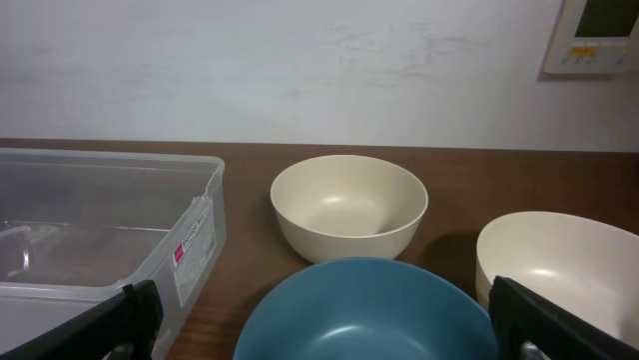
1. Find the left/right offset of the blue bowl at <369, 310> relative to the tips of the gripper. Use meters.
right 0.04
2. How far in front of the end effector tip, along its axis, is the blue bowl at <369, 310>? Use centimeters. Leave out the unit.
12
